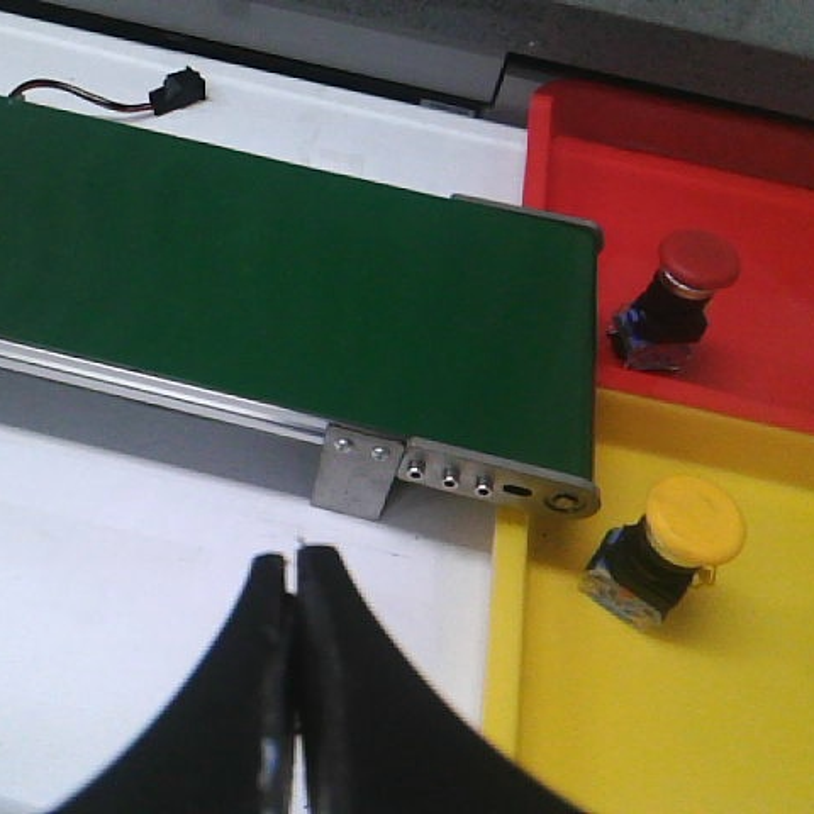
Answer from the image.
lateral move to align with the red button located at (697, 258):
189 mm to the right
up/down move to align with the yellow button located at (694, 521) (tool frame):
88 mm down
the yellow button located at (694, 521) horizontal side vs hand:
right
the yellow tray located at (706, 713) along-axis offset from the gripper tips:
186 mm
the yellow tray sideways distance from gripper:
171 mm to the right
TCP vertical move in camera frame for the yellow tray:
down
